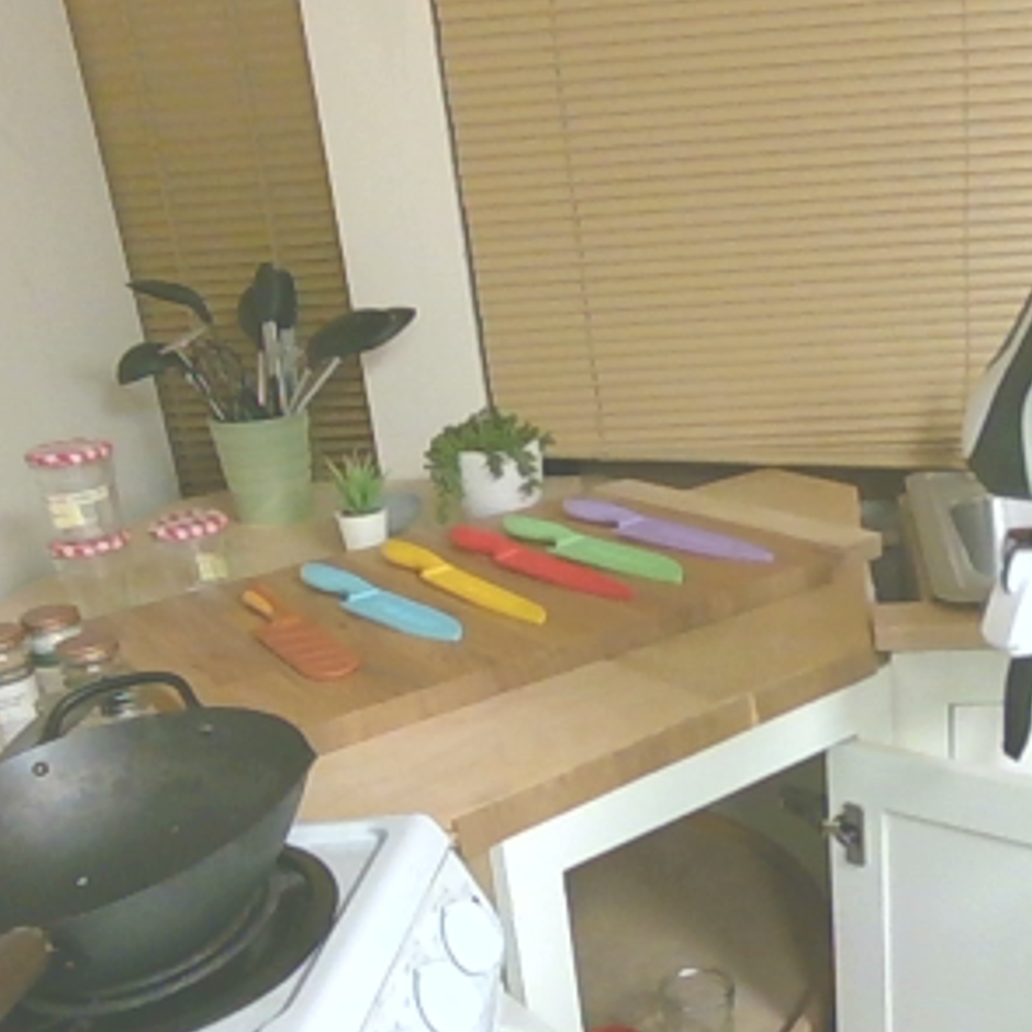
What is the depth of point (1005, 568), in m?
1.029
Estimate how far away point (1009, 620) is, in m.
1.035
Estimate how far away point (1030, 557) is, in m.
1.030
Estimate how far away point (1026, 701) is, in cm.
109.0
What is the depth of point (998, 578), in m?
1.045
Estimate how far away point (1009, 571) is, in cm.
103.1
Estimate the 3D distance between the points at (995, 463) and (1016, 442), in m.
0.021
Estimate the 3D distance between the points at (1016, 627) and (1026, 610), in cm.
1.5
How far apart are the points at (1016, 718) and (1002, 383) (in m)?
0.308
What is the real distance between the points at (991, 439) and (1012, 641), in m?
0.180
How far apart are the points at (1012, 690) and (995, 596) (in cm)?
9.4
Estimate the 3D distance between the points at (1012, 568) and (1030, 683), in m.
0.104
